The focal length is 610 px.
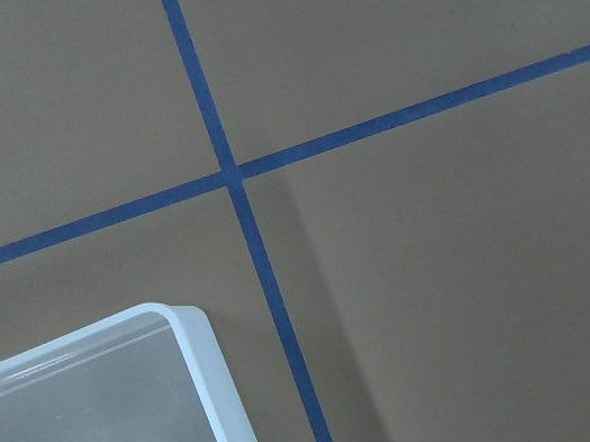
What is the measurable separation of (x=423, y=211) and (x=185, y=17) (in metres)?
0.20

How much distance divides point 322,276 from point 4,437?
222 millimetres

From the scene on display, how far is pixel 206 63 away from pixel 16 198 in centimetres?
14.7

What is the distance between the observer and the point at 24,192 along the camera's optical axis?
40.0 centimetres

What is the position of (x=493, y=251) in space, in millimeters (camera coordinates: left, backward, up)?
(-128, -383, -20)

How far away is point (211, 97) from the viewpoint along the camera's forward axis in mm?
397

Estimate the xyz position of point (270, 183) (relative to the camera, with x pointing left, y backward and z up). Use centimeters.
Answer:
(1.6, -39.3, 2.4)

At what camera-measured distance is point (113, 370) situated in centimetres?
38.9

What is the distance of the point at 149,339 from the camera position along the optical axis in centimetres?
38.9

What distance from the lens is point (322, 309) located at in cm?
38.7

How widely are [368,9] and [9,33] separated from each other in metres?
0.23

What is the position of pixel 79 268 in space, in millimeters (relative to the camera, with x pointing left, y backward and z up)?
(135, -395, -30)

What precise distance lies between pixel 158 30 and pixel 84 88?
6.0 cm

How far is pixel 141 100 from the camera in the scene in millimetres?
399

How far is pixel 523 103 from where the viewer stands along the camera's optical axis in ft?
1.27

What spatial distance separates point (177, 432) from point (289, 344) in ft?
0.29

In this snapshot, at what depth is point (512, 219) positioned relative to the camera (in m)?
0.38

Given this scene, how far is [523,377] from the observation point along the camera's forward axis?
37.8cm
